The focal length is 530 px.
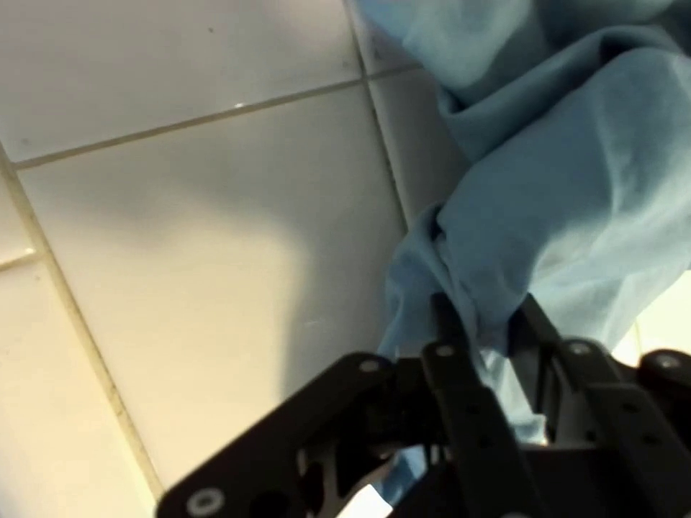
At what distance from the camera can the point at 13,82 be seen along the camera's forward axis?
0.150m

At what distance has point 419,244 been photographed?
0.540 feet

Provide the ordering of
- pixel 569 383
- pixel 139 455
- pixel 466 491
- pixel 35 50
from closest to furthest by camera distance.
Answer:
pixel 466 491 < pixel 569 383 < pixel 35 50 < pixel 139 455

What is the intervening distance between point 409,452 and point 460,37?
0.128m

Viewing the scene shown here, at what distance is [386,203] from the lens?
19.7 centimetres

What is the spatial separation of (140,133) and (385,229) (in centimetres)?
8.7

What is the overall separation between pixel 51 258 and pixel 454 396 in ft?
0.399

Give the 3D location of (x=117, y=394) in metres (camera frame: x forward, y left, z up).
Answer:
(0.169, 0.069, -0.042)

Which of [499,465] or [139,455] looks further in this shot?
[139,455]

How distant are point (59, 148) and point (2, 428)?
8.0 centimetres

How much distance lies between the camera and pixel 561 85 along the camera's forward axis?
168 mm

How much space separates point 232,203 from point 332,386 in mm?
84

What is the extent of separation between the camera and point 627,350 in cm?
26.3

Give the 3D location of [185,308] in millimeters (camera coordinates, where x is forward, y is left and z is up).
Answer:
(173, 51, -16)

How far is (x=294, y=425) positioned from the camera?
0.100 m

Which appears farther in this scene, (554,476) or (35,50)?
(35,50)

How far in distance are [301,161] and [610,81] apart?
0.332 feet

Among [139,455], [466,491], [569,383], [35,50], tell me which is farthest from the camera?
[139,455]

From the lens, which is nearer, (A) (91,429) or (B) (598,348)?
(B) (598,348)

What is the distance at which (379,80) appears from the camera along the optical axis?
0.191 meters

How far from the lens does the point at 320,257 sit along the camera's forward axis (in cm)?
19.0

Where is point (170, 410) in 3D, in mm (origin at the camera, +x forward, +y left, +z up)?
(176, 56, -49)

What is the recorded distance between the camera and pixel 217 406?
0.596 ft
